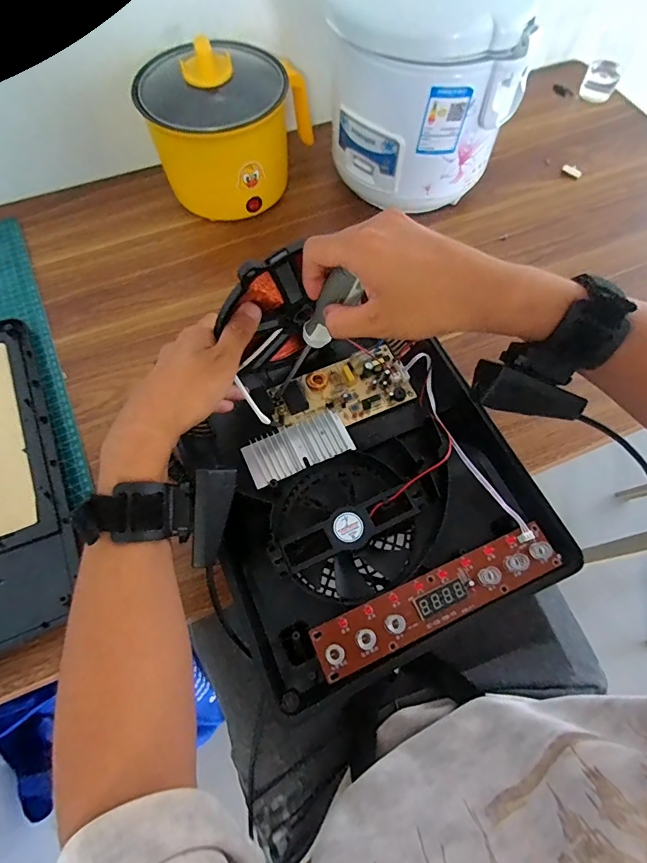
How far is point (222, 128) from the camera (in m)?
0.465
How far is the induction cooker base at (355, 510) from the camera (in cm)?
39.5
